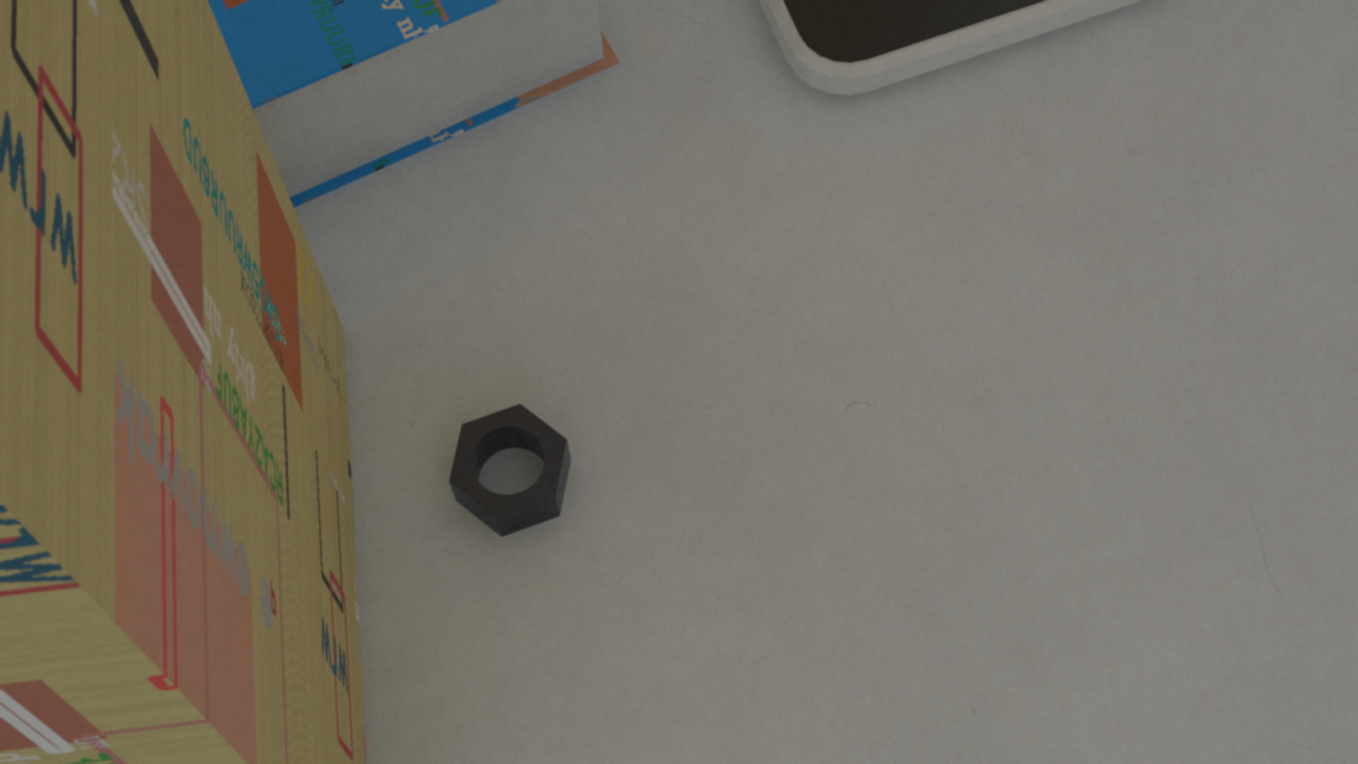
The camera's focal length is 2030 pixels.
Given the point at (239, 180) and the point at (1170, 260), the farther one from the lens is the point at (1170, 260).
Given the point at (564, 152) and the point at (196, 581), the farther one from the lens is the point at (564, 152).
The camera's distance to the nut at (500, 438) comes out to thirty-one centimetres.
The Euclidean distance from the point at (555, 476) to the point at (501, 259) measures four centimetres.
